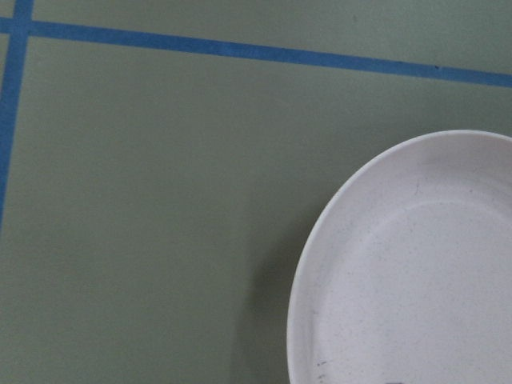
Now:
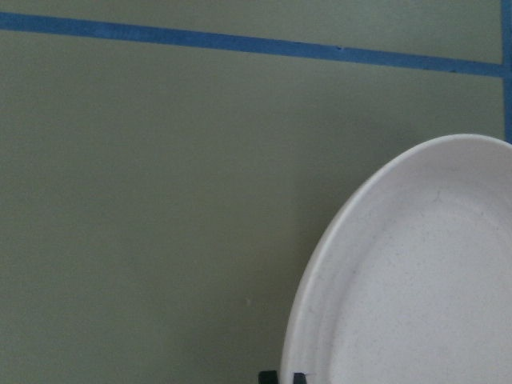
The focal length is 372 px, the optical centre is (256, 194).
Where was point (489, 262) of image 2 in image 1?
out of view
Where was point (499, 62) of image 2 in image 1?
out of view
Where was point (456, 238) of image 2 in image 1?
out of view
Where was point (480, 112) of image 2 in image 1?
out of view
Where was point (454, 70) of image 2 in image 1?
out of view
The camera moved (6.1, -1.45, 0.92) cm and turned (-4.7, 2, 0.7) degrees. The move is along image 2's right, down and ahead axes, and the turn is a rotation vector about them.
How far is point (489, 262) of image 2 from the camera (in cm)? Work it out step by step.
Same point in image 1: out of view, so can't triangulate
Depth ≈ 22.5 cm
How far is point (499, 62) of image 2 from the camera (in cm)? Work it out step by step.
Same point in image 1: out of view, so can't triangulate
Depth ≈ 27.5 cm
